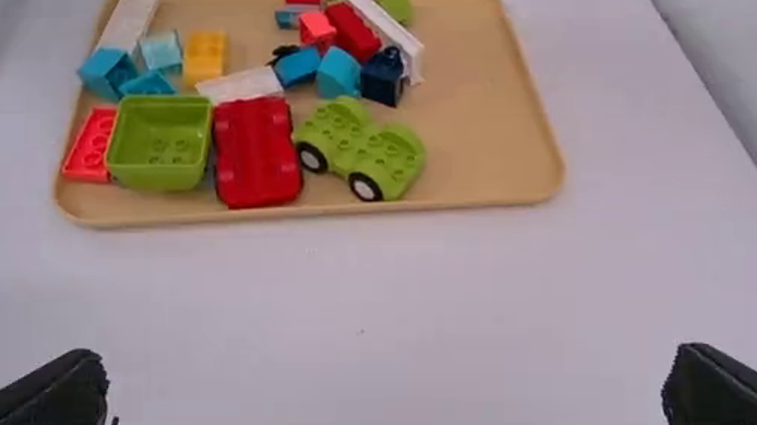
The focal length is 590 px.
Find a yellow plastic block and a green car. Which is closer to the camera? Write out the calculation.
Yellow plastic block: at (206, 48), depth ≈ 49.9 cm
Green car: at (379, 158), depth ≈ 43.6 cm
Compare the depths: 43.6 < 49.9
Closer: green car
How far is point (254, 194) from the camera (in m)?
0.409
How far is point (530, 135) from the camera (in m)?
0.492
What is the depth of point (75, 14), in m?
0.547
